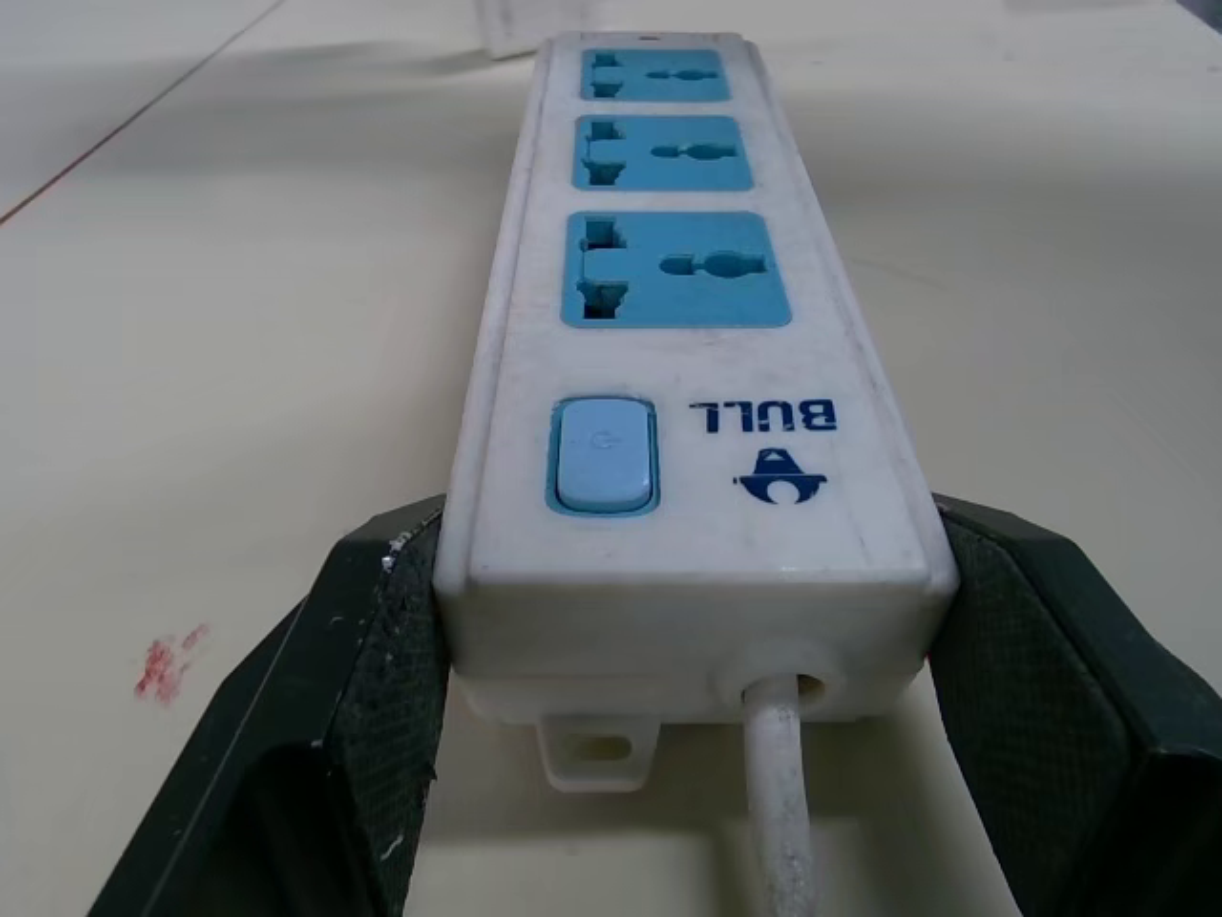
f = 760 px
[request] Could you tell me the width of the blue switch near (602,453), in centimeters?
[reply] 1.2 cm.
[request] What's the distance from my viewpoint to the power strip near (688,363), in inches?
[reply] 3.9 in.
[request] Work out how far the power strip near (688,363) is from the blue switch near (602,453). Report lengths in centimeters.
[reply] 2.1 cm.
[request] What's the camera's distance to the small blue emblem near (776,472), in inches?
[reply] 3.4 in.
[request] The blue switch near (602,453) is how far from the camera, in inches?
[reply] 3.4 in.
